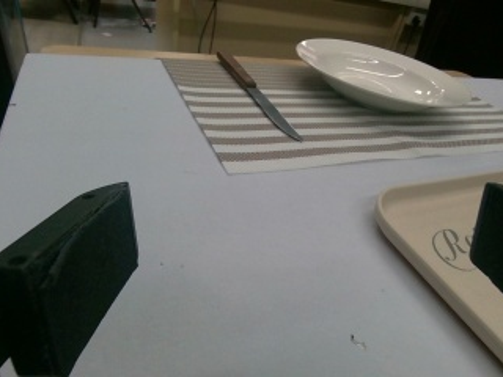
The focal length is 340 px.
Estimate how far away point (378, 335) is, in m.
0.15
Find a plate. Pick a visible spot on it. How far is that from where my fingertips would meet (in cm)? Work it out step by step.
Where the fingertips would meet: pixel (296, 211), depth ≈ 11.4 cm
Plate: pixel (381, 71), depth ≈ 47.2 cm
Forward = object depth − fingertip depth = 47.2 − 11.4 = 35.8 cm
Right of the fingertips ≈ 14.8 cm
Down from the fingertips ≈ -17.0 cm
Straight-line distance = √(forward² + right² + down²) = √(35.8² + 14.8² + (-17.0)²) = 42.3 cm
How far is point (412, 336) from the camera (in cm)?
15.6
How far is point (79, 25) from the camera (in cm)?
267.7
